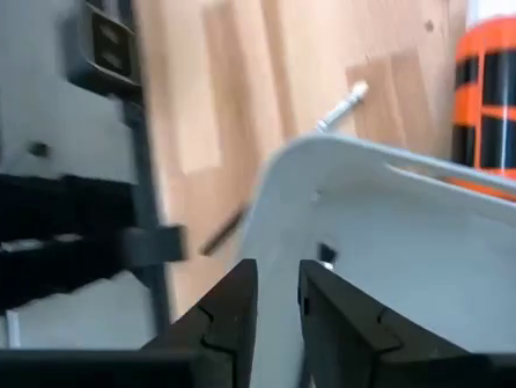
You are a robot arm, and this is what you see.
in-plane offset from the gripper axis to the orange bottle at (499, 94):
right by 9.6 centimeters, then up by 4.7 centimeters
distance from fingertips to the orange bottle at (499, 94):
12.6 centimeters
